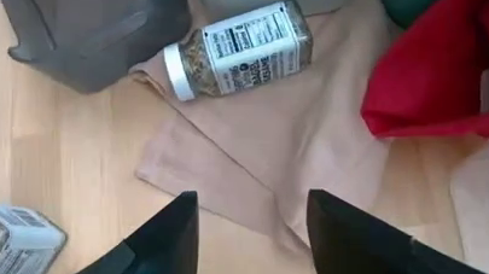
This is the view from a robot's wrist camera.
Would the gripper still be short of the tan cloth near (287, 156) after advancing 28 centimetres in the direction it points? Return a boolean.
false
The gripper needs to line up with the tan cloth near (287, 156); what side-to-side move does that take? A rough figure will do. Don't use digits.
right by four centimetres
